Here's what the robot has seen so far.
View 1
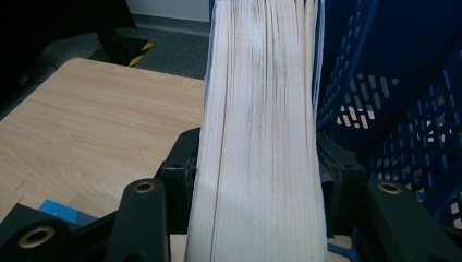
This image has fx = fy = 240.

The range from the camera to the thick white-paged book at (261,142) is 0.077 meters.
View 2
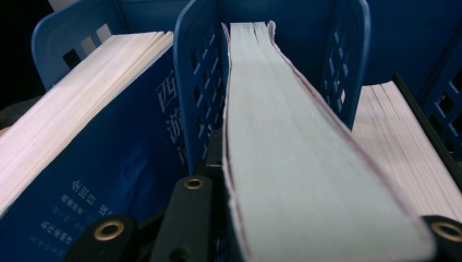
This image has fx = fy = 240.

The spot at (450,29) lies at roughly 0.157 meters from the camera.
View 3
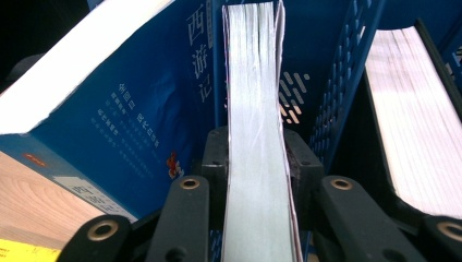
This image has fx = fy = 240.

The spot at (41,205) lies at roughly 0.338 meters from the camera.
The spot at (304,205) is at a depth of 0.079 meters.
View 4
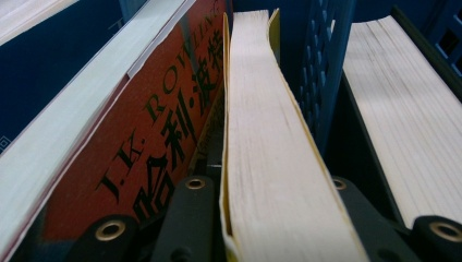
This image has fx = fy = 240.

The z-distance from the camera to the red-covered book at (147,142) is 0.075 meters.
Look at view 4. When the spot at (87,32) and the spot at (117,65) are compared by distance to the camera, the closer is the spot at (117,65).
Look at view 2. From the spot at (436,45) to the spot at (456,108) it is 0.046 meters.
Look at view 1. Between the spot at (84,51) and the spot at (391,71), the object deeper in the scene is the spot at (84,51).
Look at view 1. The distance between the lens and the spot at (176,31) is 1.631 meters.
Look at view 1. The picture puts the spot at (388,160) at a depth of 0.256 meters.
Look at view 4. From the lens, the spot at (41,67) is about 0.096 meters away.
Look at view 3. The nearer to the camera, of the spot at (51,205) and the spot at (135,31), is the spot at (135,31).
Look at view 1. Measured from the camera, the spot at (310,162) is 0.074 meters away.
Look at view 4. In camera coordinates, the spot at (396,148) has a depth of 0.081 meters.
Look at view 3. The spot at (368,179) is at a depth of 0.118 meters.
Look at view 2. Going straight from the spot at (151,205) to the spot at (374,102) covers 0.166 meters.
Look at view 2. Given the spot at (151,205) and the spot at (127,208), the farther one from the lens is the spot at (151,205).
